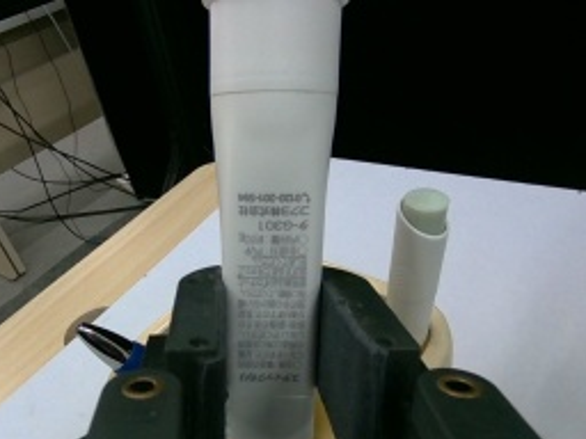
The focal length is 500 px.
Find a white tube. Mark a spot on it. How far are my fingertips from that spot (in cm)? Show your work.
Where the fingertips would meet: at (270, 307), depth: about 11.4 cm
White tube: at (422, 209), depth: about 11.5 cm
Forward = object depth - fingertip depth = 11.5 - 11.4 = 0.1 cm
Right of the fingertips: about 3.5 cm
Down from the fingertips: about -2.3 cm
Total distance = sqrt(forward^2 + right^2 + down^2) = sqrt(0.1^2 + 3.5^2 + (-2.3)^2) = 4.2 cm
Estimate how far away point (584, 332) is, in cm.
25.9
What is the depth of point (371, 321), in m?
0.083
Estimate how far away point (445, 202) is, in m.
0.115
